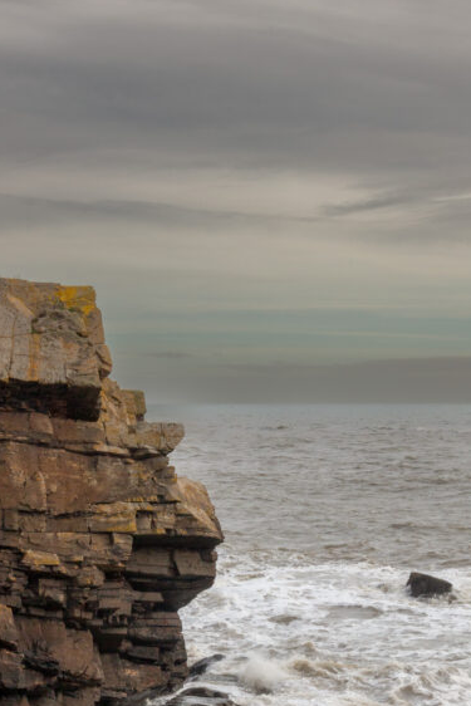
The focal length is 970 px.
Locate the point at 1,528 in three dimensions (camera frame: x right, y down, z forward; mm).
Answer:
(-4962, 3737, 20705)

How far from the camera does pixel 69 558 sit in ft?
69.8

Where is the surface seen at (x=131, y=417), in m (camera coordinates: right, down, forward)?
(-2.69, 1.69, 25.16)

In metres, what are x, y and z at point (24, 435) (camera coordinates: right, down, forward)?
(-4.59, 1.81, 21.27)

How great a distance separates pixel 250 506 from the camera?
2225 inches

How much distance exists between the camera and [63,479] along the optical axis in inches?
851

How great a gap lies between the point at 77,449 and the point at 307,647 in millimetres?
11030

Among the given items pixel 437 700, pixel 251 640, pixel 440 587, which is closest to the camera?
pixel 437 700

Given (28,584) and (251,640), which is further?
(251,640)

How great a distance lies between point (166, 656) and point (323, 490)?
41239 millimetres

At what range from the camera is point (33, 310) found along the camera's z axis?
2134 centimetres

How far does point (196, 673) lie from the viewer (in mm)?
26688

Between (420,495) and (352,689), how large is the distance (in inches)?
1497

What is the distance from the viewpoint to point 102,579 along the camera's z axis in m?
21.8

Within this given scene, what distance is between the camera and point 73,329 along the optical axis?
21271mm

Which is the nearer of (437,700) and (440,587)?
(437,700)

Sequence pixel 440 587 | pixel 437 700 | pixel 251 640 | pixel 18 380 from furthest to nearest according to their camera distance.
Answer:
pixel 440 587 → pixel 251 640 → pixel 437 700 → pixel 18 380

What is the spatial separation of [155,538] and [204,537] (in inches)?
49.6

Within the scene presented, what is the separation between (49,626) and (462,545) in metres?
27.9

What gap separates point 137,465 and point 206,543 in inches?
120

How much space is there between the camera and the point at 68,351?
21.0 metres

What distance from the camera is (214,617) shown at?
1284 inches

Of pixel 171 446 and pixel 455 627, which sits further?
pixel 455 627
